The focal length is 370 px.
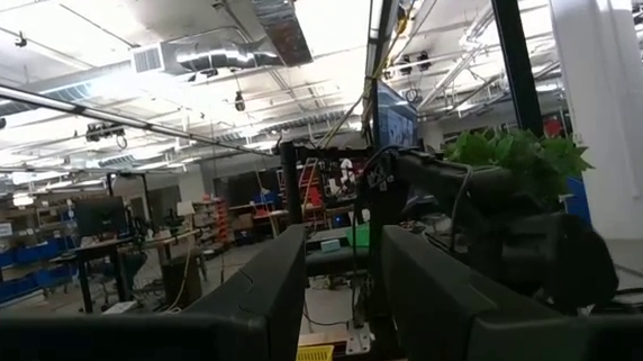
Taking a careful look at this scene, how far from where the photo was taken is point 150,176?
5.160 meters

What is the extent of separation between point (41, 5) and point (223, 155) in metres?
2.874

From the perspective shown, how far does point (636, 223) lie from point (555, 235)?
4.123 meters

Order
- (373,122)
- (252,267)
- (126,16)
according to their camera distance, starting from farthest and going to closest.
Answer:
(126,16), (373,122), (252,267)

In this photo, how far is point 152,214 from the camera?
5.036 meters

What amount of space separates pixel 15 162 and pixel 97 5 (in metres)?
3.029

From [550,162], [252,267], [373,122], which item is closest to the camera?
[252,267]

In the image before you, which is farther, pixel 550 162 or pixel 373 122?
pixel 373 122

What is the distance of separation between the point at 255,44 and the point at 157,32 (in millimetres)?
986

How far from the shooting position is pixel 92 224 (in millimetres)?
4112

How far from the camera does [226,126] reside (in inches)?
208.97

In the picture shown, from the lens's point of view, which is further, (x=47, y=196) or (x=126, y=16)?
(x=47, y=196)

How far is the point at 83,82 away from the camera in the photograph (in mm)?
3770

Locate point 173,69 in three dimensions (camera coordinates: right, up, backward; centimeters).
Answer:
(-149.4, 112.4, -360.6)

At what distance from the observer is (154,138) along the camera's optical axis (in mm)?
5231

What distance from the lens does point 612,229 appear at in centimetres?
357.5

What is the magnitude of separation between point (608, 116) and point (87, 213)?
5.487 meters

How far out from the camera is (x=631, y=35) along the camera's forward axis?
335.0cm

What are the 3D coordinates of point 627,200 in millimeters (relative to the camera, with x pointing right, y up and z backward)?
(2809, -185, -3389)

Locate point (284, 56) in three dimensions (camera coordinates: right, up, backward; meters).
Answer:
(-0.400, 1.343, -3.924)

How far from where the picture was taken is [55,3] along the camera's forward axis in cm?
289.2

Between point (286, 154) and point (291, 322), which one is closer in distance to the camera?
point (291, 322)

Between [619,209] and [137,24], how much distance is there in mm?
4879
